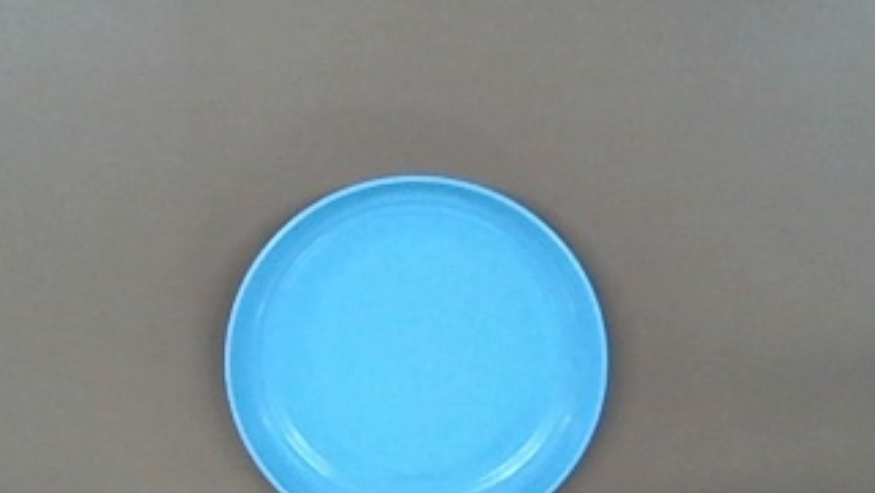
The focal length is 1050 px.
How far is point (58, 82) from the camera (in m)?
0.547
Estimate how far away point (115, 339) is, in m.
0.574
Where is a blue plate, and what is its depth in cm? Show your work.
Location: (418, 337)
Opposite edges: (226, 361), (605, 361)
Size in the image = 605 - 226 = 379 px
Real size ≈ 20.0 cm
Depth = focal length * real size / size in the image = 1050 * 20.0 / 379 = 55.4 cm
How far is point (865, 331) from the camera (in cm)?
55.9
